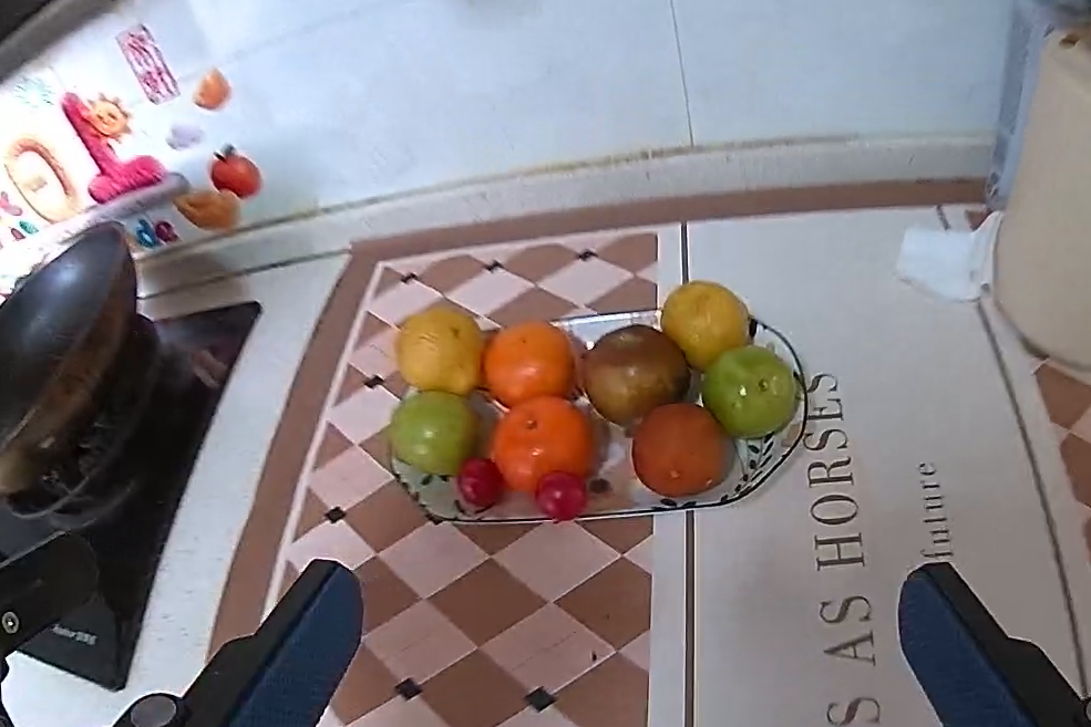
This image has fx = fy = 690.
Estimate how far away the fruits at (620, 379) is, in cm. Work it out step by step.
Actual size ≈ 6.4 cm
Opposite edges: (588, 397), (680, 348)
Apparent size = √((680 - 588)² + (397 - 348)²) = 104 px
Distance from the camera = focal length · actual size / apparent size = 690 · 6.4 / 104 = 42.5 cm
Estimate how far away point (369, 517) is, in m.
0.450
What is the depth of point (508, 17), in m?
0.479
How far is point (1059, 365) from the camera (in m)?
0.427
